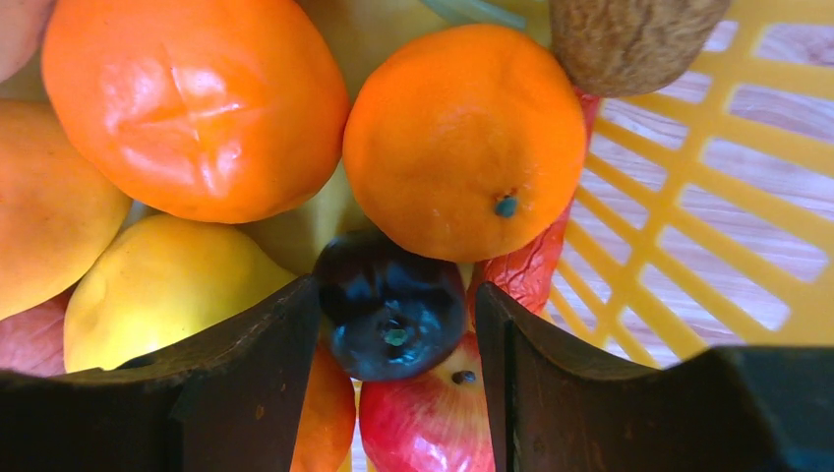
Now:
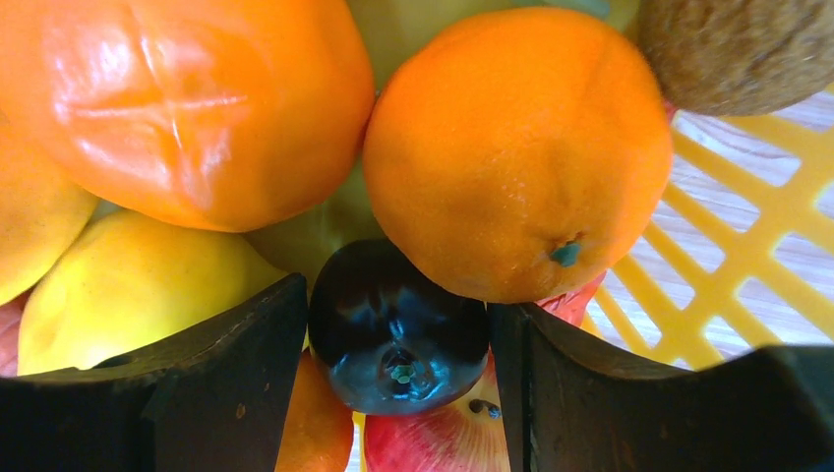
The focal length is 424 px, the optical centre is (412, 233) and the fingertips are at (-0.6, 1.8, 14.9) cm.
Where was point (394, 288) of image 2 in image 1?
[383, 263]
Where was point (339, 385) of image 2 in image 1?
[341, 353]
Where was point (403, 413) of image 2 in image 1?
[395, 378]
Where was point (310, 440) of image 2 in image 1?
[315, 413]
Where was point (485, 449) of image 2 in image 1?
[462, 410]
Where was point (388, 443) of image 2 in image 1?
[378, 406]
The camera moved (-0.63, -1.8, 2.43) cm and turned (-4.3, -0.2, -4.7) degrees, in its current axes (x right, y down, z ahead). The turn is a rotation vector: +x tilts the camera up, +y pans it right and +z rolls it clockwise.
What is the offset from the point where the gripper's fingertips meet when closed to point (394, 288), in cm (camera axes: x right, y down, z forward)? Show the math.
Same point in image 1: (383, 263)
Lens distortion: small
Corrected for the turn = (383, 263) rotated by (4.3, 0.2, 4.7) degrees = (383, 229)
Parallax in y = 229 − 288 = -59 px
Pixels from centre = 229 − 233 = -4 px
Depth = (focal length × move down − pixels from centre × move ahead) / parallax = (424 × (-1.8) − (-4) × 2.43) / (-59) = (-763.2 − (-9.72)) / (-59) = -753.48 / (-59) = 12.8 cm
Right of the camera = (x − centre x) × depth / focal length = (394 − 412) × 12.8 / 424 = -0.5 cm
Down from the camera = (y − centre y) × depth / focal length = (288 − 233) × 12.8 / 424 = 1.7 cm
From the fingertips = (right, down, depth) − fingertips = (-0.5, 1.7, 12.8) − (-0.6, 1.8, 14.9) = (0.1, -0.1, -2.1) cm
If I closed now, would that point be between the fingertips? maybe
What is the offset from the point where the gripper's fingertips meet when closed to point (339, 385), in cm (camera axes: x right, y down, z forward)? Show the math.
Same point in image 1: (341, 353)
Lens distortion: small
Corrected for the turn = (341, 353) rotated by (4.3, 0.2, 4.7) degrees = (336, 313)
Parallax in y = 313 − 385 = -72 px
Pixels from centre = 313 − 233 = 80 px
Depth = (focal length × move down − pixels from centre × move ahead) / parallax = (424 × (-1.8) − 80 × 2.43) / (-72) = (-763.2 − 194.4) / (-72) = -957.6 / (-72) = 13.3 cm
Right of the camera = (x − centre x) × depth / focal length = (339 − 412) × 13.3 / 424 = -2.3 cm
Down from the camera = (y − centre y) × depth / focal length = (385 − 233) × 13.3 / 424 = 4.8 cm
From the fingertips = (right, down, depth) − fingertips = (-2.3, 4.8, 13.3) − (-0.6, 1.8, 14.9) = (-1.7, 3.0, -1.6) cm
If I closed now, would that point be between the fingertips? maybe
